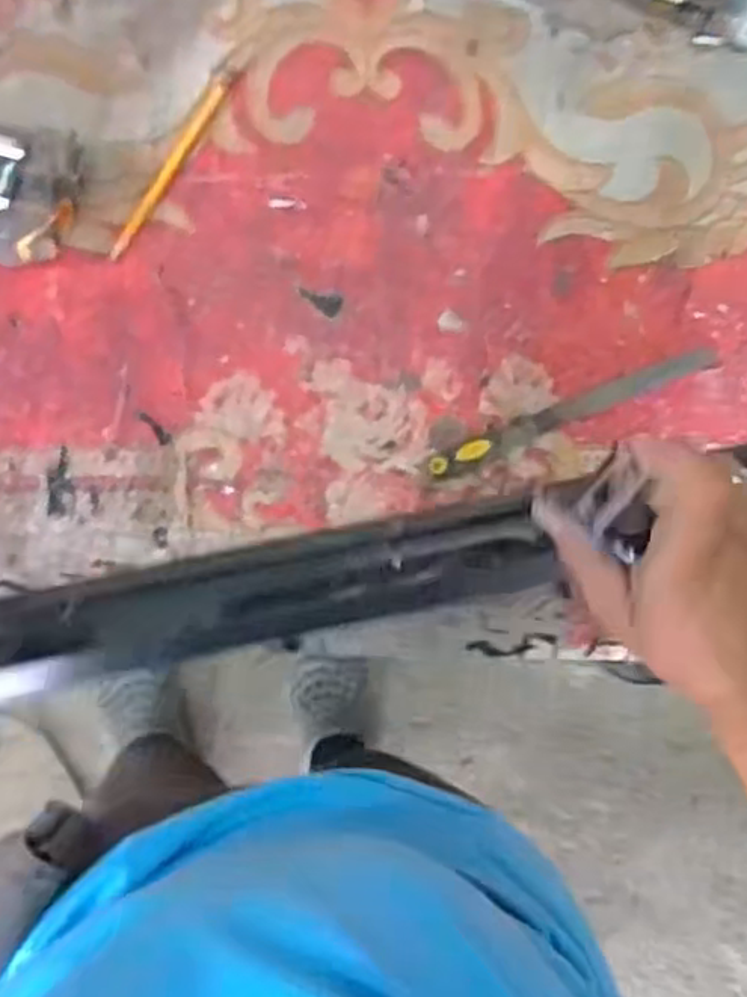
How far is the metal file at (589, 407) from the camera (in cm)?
65.8
